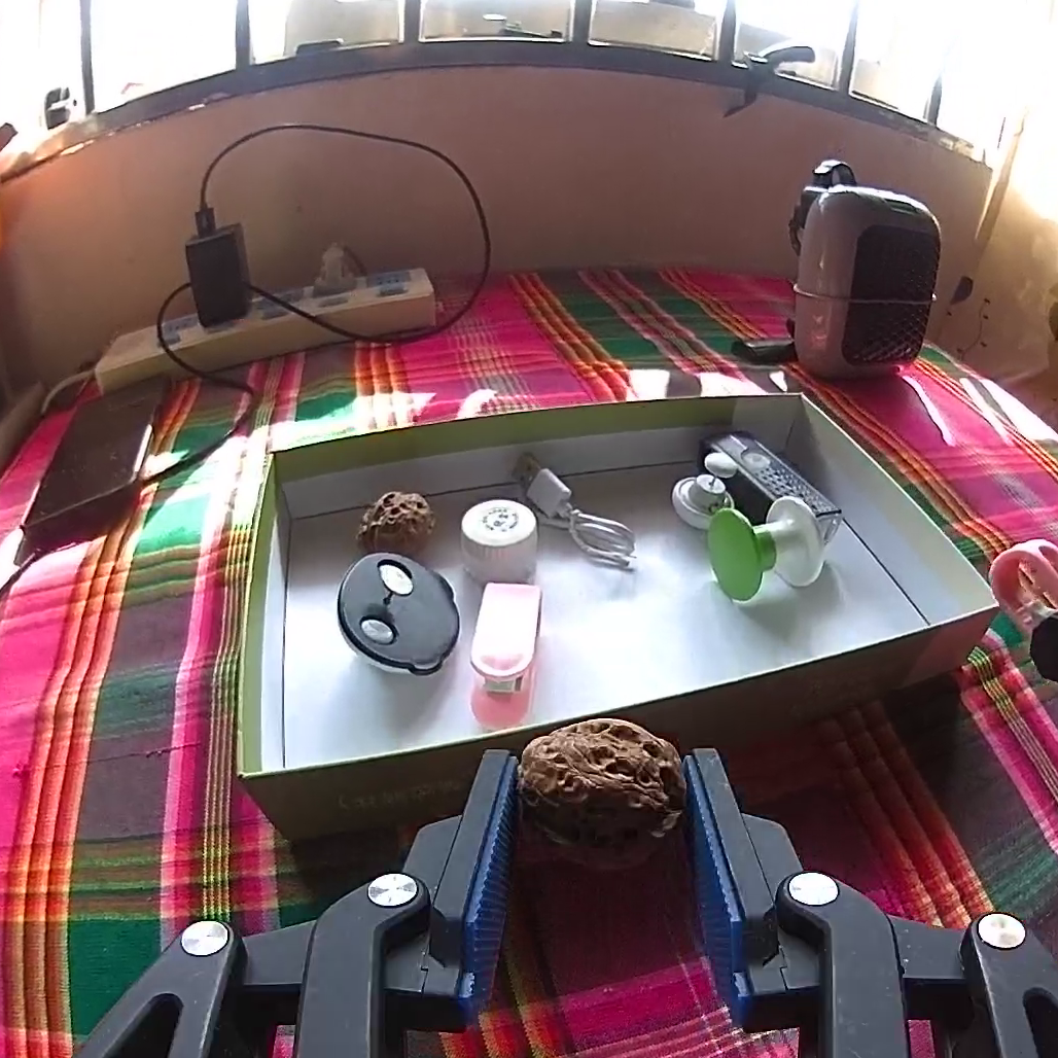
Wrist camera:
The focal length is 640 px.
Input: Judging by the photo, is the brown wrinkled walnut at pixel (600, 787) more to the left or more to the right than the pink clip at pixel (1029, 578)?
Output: Left
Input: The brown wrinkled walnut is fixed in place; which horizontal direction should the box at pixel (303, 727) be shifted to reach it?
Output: Right
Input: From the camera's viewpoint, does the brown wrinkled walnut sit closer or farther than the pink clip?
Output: Closer
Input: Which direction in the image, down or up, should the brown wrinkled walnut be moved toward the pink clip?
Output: Up
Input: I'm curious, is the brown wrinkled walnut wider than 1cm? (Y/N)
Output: Y
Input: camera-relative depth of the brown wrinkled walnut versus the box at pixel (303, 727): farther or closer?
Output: Closer
